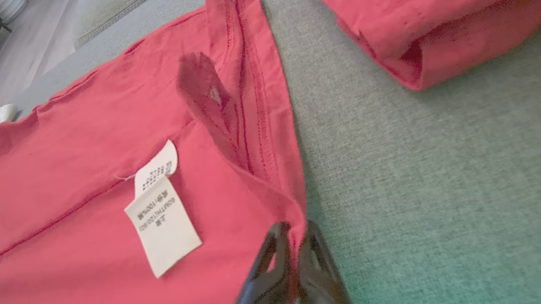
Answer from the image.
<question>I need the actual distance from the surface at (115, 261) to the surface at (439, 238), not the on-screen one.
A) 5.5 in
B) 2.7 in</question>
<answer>A</answer>
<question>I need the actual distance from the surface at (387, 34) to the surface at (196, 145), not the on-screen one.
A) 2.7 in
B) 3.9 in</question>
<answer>B</answer>
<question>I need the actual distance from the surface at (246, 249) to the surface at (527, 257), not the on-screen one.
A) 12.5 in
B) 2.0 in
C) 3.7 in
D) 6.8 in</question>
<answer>C</answer>
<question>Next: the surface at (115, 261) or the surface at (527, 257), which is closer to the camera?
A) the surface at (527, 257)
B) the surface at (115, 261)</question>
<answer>A</answer>
